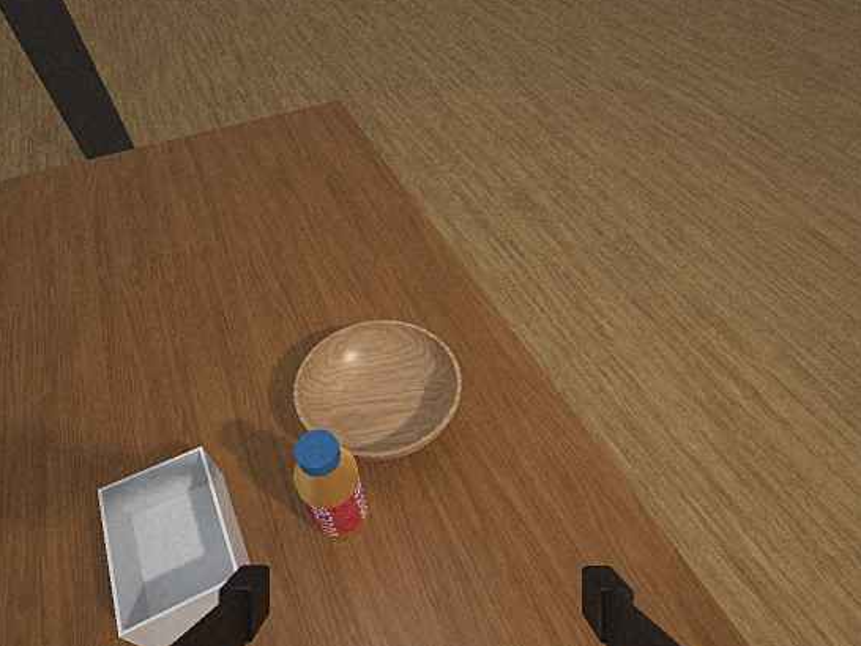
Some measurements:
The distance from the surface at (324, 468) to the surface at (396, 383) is 18.4 centimetres.
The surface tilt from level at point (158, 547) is 0 degrees.
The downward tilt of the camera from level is 48 degrees.
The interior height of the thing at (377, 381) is 3.7 centimetres.
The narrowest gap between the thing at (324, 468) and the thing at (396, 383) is 1.2 centimetres.
